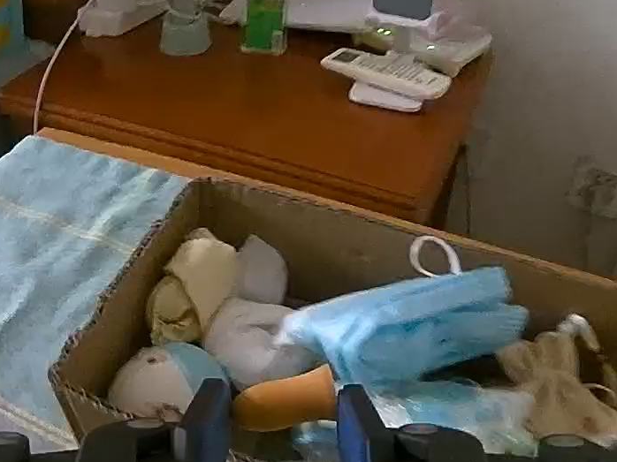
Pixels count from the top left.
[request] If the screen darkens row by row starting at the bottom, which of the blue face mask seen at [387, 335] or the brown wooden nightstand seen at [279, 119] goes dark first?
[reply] the blue face mask
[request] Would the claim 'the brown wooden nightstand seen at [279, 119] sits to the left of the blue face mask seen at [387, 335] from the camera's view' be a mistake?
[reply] no
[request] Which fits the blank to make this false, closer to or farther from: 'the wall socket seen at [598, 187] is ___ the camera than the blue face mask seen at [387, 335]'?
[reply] closer to
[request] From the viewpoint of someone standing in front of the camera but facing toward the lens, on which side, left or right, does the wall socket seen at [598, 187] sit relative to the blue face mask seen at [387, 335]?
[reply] left
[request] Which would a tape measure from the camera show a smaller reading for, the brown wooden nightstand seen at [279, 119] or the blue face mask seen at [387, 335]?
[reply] the blue face mask
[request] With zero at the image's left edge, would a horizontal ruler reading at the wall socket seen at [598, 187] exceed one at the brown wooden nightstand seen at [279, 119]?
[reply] yes
